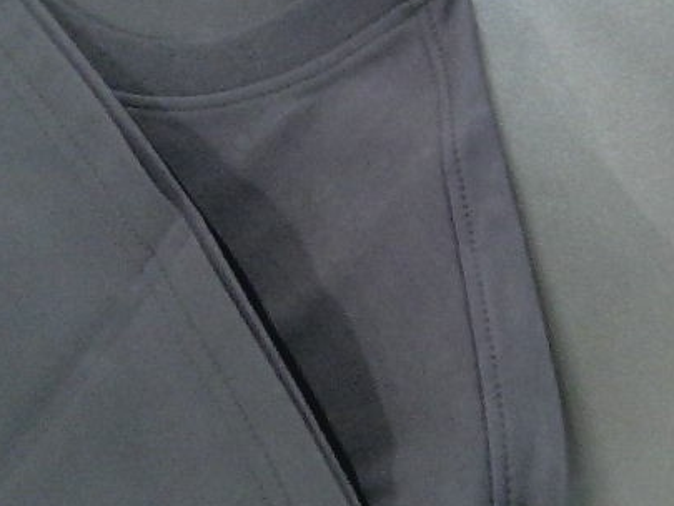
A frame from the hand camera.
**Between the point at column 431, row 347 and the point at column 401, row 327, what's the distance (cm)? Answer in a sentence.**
The point at column 431, row 347 and the point at column 401, row 327 are 1.0 cm apart.

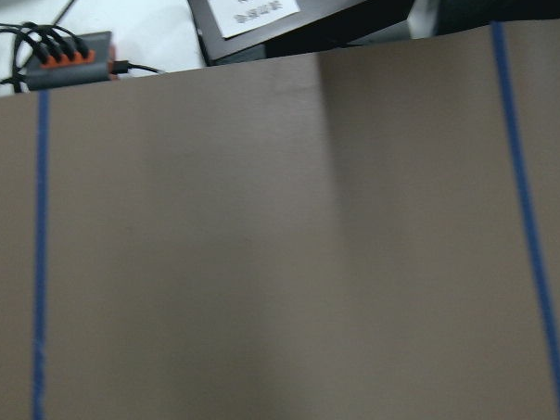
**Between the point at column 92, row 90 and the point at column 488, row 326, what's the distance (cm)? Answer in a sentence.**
The point at column 92, row 90 and the point at column 488, row 326 are 38.7 cm apart.

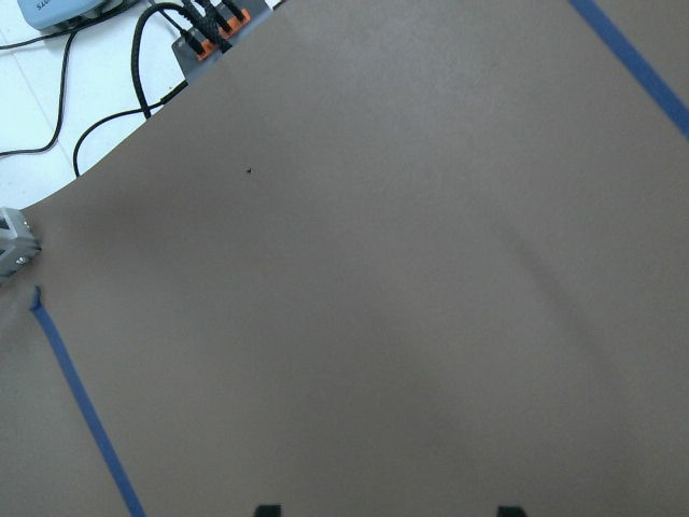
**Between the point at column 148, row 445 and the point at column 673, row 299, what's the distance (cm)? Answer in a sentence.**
The point at column 148, row 445 and the point at column 673, row 299 are 32.4 cm apart.

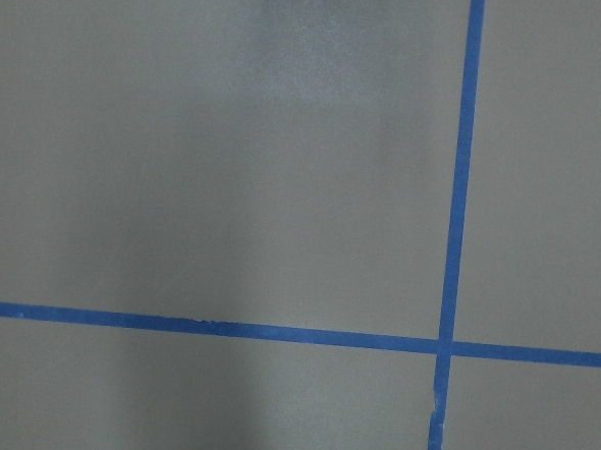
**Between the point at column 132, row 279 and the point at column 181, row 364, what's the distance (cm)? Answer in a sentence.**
The point at column 132, row 279 and the point at column 181, row 364 are 6.7 cm apart.

